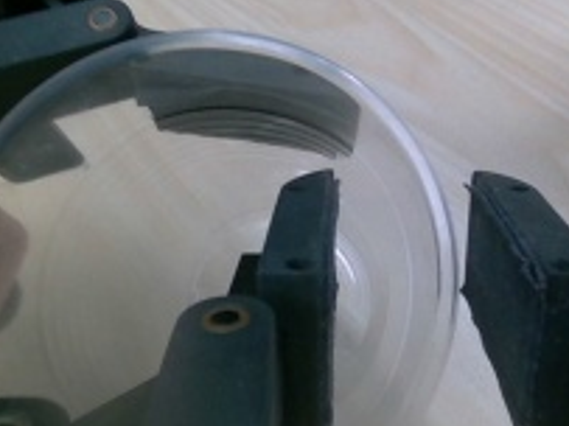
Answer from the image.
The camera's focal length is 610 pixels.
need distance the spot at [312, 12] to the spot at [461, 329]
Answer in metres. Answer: ~0.170 metres
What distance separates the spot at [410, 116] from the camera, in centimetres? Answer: ~23.5 centimetres
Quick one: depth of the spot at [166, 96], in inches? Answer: ~4.3 inches
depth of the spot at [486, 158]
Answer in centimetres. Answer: ~21.4 centimetres
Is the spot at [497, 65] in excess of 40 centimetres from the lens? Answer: no
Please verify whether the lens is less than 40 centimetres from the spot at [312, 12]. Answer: yes
